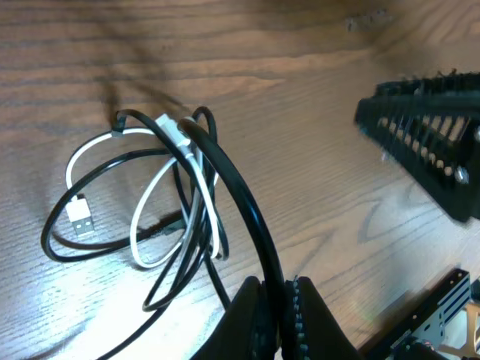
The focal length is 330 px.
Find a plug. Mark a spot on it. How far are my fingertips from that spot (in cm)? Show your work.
Where the fingertips would meet: pixel (276, 295), depth: about 9.5 cm
Plug: pixel (78, 209), depth: about 23.9 cm
Ahead = object depth - fingertip depth = 23.9 - 9.5 = 14.4 cm
Right of the fingertips: about -14.8 cm
Down from the fingertips: about -1.2 cm
Total distance = sqrt(ahead^2 + right^2 + down^2) = sqrt(14.4^2 + (-14.8)^2 + (-1.2)^2) = 20.7 cm
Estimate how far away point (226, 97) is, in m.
0.293
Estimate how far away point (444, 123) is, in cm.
16.2
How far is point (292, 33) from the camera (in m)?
0.323
